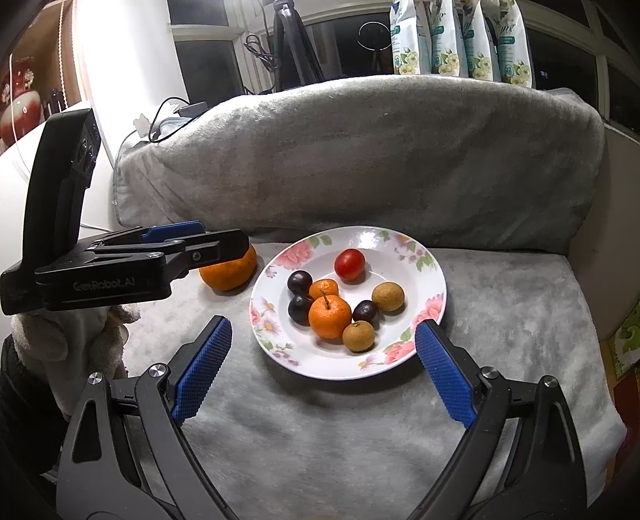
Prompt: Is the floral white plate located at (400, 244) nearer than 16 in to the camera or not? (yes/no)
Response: yes

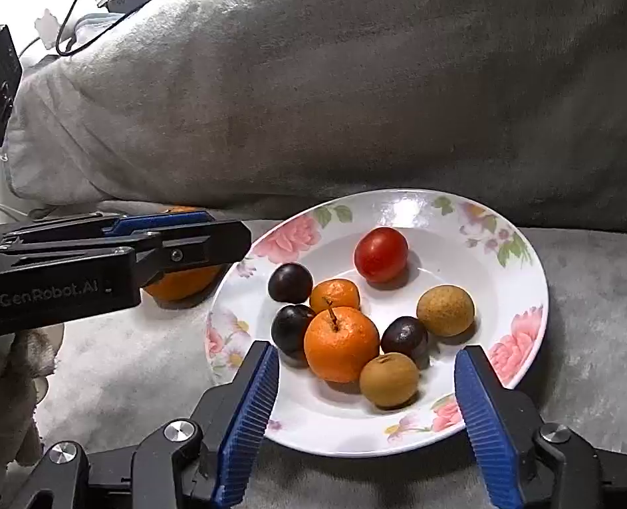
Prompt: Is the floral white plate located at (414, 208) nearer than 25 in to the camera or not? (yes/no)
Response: yes

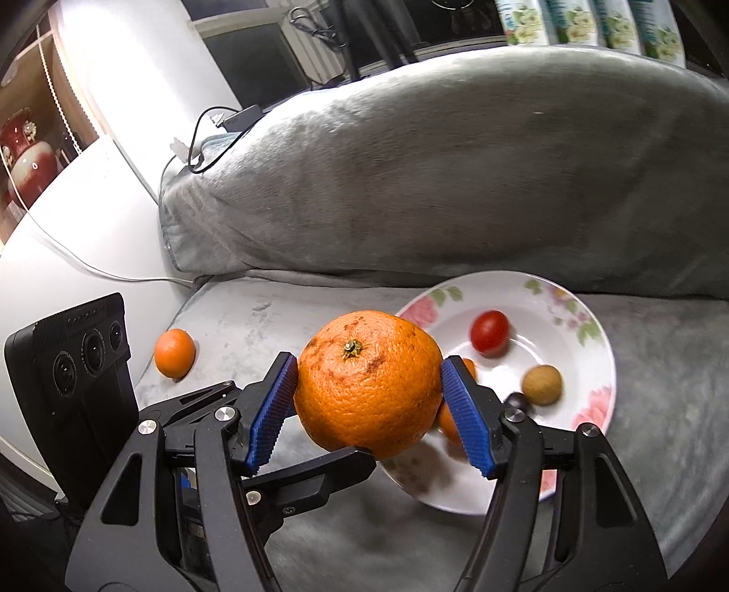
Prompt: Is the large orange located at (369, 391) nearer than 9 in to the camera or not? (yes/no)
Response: yes

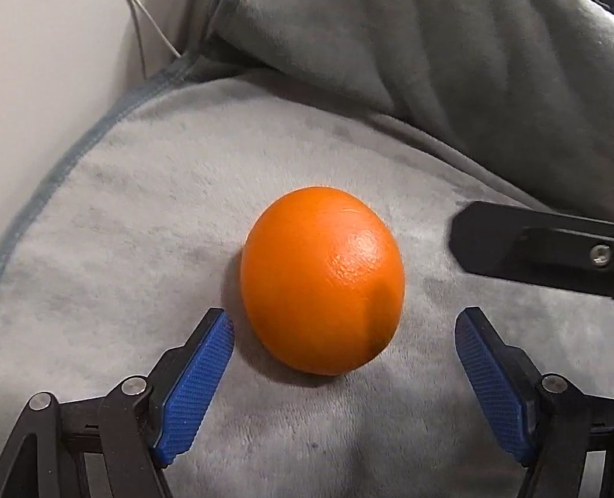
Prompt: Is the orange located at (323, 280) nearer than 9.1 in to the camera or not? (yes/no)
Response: yes

